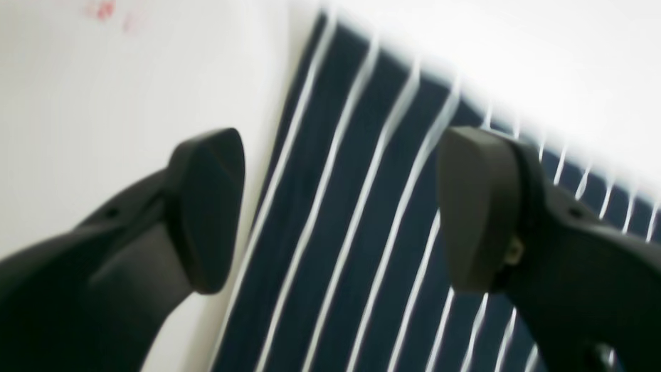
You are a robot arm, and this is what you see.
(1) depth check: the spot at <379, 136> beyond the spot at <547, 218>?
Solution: Yep
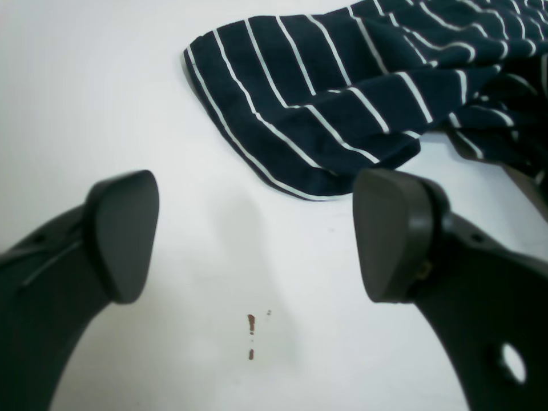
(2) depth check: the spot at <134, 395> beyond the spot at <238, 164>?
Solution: Nope
